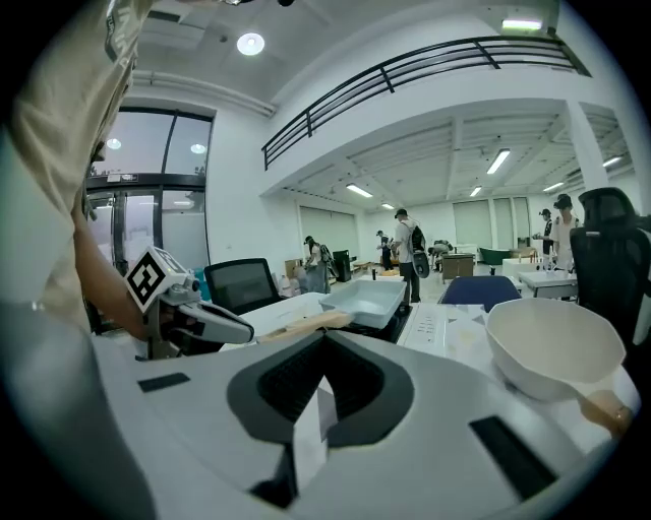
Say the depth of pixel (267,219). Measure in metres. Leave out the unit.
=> 3.59
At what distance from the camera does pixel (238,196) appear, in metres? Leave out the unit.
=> 3.04
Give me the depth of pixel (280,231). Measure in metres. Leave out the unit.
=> 3.87
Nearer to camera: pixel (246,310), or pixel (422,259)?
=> pixel (246,310)
